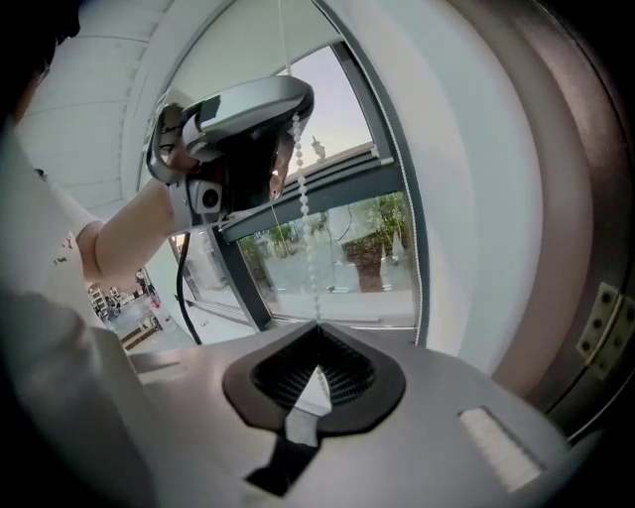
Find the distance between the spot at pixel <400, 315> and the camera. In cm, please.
63.3 cm.

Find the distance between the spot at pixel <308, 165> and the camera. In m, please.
0.454 m.

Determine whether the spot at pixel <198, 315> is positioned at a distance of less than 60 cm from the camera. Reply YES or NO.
NO.

